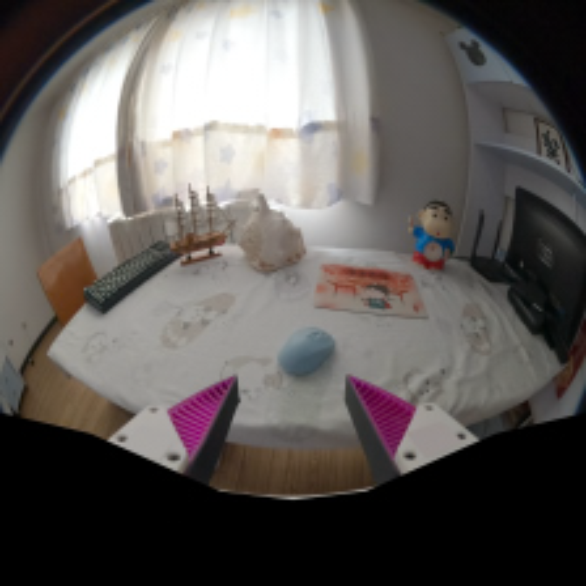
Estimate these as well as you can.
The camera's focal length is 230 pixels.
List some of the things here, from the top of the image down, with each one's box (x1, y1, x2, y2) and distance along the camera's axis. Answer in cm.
wooden model ship: [170, 186, 235, 264]; 60.8 cm
large white seashell: [238, 194, 306, 272]; 57.3 cm
cartoon boy figurine: [408, 201, 455, 269]; 59.1 cm
black keyboard: [84, 241, 181, 314]; 42.1 cm
red illustrated booklet: [314, 264, 426, 317]; 54.1 cm
cartoon boy figurine: [361, 285, 392, 309]; 51.5 cm
blue computer mouse: [277, 327, 335, 377]; 33.7 cm

